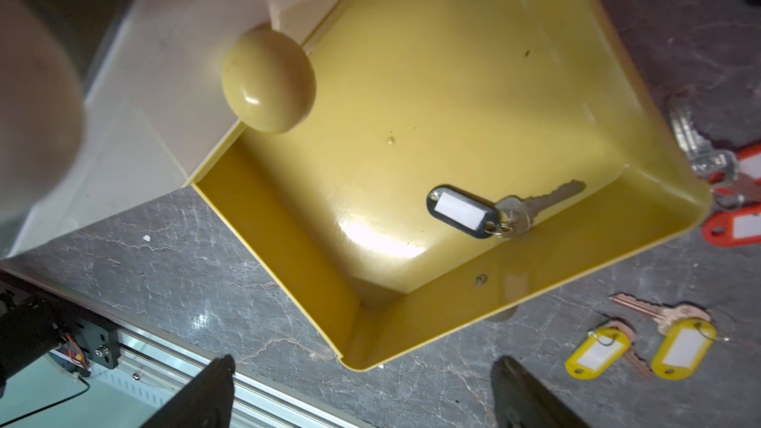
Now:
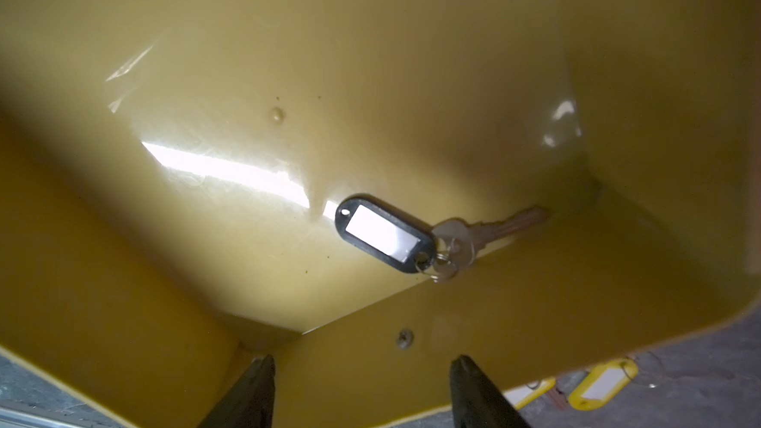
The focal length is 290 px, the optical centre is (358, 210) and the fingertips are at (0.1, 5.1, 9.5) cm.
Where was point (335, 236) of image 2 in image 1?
[427, 215]
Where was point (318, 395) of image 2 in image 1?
[423, 320]
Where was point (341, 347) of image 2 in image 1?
[435, 294]
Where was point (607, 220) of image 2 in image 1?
[628, 184]
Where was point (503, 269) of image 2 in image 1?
[551, 228]
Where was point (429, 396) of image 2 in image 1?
[498, 304]
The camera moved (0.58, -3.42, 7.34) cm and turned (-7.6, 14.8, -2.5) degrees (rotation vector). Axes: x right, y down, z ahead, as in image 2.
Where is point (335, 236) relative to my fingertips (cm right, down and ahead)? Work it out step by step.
Same point in image 1: (427, 215)
Lens distortion: small
Without the rotation = (427, 215) rotated by (7.6, -14.8, 2.5) degrees = (351, 178)
Disparity in y = 178 - 236 = -58 px
Pixels from centre = 178 - 210 = -32 px
Depth = (focal length × move down - pixels from centre × move ahead) / disparity = (290 × (-3.42) - (-32) × 7.34) / (-58) = (-991.8 - (-234.88)) / (-58) = -756.92 / (-58) = 13.1 cm
Right of the camera = (x - centre x) × depth / focal length = (335 - 358) × 13.1 / 290 = -1.0 cm
Down from the camera = (y - centre y) × depth / focal length = (236 - 210) × 13.1 / 290 = 1.2 cm
Offset = (right, down, depth) - fingertips = (-1.0, 1.2, 13.1) - (0.1, 5.1, 9.5) = (-1.1, -3.9, 3.6) cm
Is that point where the fingertips would close? no
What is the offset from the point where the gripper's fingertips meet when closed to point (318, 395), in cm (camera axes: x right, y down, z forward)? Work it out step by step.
Same point in image 1: (423, 320)
Lens distortion: small
Without the rotation = (423, 320) rotated by (7.6, -14.8, 2.5) degrees = (342, 277)
Disparity in y = 277 - 395 = -118 px
Pixels from centre = 277 - 210 = 67 px
Depth = (focal length × move down - pixels from centre × move ahead) / disparity = (290 × (-3.42) - 67 × 7.34) / (-118) = (-991.8 - 491.78) / (-118) = -1483.58 / (-118) = 12.6 cm
Right of the camera ≈ -1.7 cm
Down from the camera ≈ 7.5 cm
Offset = (right, down, depth) - fingertips = (-1.7, 7.5, 12.6) - (0.1, 5.1, 9.5) = (-1.8, 2.4, 3.1) cm
Is that point where the fingertips would close? no
